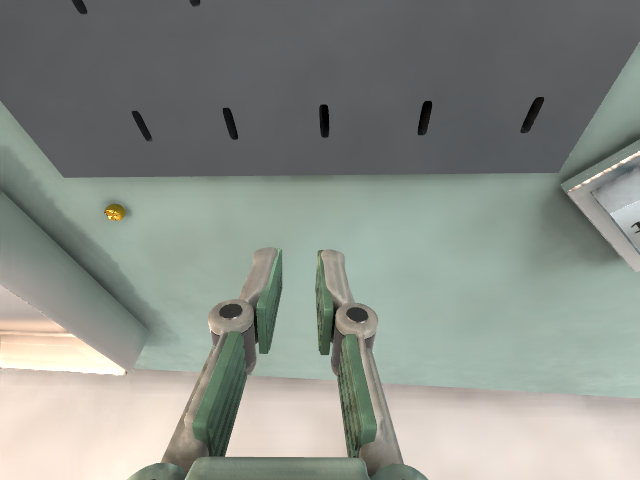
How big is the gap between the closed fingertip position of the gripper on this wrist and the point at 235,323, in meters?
0.044

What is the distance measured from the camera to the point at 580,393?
40.2 centimetres

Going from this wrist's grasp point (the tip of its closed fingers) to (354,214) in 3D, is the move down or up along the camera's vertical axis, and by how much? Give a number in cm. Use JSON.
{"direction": "up", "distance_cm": 3.9}

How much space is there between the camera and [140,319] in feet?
1.110

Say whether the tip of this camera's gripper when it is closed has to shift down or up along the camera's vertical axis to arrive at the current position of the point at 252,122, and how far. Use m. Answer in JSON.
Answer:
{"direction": "up", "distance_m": 0.077}

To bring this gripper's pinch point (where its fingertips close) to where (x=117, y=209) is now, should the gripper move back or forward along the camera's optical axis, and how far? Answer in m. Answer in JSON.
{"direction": "forward", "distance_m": 0.069}

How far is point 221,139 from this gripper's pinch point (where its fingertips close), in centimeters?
8.2

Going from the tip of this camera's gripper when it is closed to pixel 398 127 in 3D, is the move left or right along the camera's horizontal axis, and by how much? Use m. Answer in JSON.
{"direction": "right", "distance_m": 0.046}

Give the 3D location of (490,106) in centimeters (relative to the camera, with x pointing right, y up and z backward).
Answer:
(7.3, 5.7, -12.3)

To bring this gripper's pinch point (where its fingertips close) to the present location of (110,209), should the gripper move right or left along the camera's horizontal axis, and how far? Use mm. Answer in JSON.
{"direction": "left", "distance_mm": 136}

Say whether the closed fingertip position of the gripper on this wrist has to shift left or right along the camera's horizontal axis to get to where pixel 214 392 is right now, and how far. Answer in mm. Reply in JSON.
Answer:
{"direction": "left", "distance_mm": 17}

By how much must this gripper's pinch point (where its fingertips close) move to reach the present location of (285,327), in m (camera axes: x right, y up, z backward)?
(-0.029, -0.077, -0.191)

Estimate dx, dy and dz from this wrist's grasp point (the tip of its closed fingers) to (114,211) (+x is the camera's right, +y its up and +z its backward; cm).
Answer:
(-13.4, 4.2, -6.8)

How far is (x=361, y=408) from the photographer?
7.2 centimetres

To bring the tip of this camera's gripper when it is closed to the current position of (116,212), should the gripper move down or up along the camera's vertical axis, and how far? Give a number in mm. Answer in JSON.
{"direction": "up", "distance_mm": 41}

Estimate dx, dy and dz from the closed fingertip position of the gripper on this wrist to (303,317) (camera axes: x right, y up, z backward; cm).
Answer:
(-0.7, -6.0, -17.1)

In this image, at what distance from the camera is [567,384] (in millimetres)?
382
